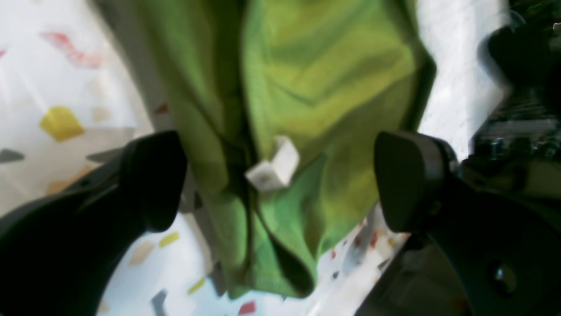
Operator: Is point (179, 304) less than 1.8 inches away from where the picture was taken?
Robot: No.
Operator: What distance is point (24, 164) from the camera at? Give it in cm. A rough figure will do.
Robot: Roughly 8 centimeters.
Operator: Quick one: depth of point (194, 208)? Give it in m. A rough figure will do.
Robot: Roughly 0.10 meters.
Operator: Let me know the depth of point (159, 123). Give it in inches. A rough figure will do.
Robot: Roughly 4 inches.
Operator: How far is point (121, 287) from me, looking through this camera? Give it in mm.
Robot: Roughly 92 millimeters.
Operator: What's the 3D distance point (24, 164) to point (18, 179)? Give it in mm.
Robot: Roughly 5 millimeters.
